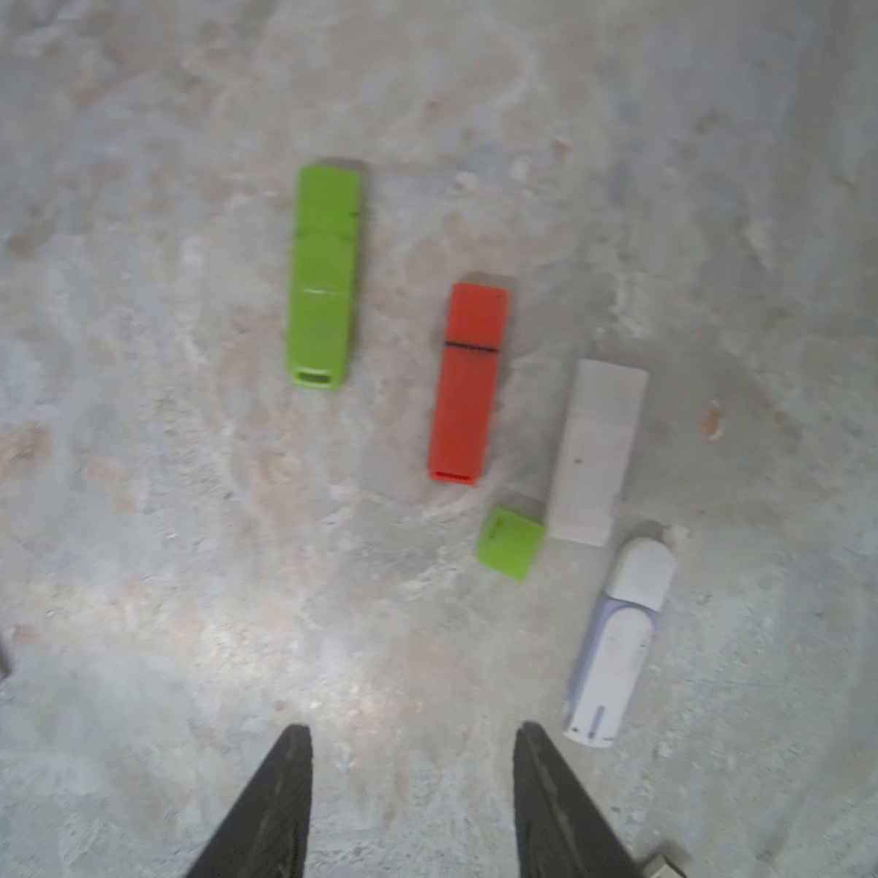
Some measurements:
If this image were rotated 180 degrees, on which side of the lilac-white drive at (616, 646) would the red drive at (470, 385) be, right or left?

right

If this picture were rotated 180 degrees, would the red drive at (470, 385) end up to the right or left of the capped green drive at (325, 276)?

left

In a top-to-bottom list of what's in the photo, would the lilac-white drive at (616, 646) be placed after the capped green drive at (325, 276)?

yes

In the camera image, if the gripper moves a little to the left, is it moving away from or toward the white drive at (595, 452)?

away from

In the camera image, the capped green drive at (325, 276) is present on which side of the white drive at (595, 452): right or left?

left

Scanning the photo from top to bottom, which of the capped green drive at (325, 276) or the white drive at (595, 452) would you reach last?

the white drive

